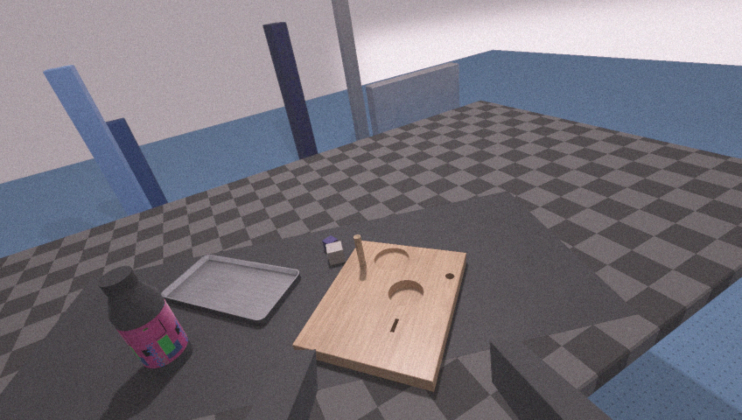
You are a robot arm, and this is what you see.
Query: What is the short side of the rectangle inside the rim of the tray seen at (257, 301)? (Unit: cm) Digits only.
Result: 8.9
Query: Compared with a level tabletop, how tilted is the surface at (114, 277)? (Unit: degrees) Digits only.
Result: 0
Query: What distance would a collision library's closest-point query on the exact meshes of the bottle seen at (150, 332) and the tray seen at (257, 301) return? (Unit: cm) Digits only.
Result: 4.2
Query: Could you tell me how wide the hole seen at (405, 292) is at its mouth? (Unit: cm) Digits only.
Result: 4.2
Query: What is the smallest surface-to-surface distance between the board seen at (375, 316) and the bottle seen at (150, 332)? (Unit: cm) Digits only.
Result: 12.7
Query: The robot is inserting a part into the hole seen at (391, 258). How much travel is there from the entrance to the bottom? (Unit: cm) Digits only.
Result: 0.7
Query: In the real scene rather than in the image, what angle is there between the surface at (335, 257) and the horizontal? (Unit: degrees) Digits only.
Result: 90
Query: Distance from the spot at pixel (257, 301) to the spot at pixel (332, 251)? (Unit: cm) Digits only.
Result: 11.8
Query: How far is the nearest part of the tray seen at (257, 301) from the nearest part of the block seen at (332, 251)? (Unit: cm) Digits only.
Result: 4.4
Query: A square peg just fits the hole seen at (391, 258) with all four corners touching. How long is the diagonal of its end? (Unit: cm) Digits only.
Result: 4.7
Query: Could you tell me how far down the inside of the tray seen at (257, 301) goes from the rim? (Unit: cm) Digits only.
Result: 0.9
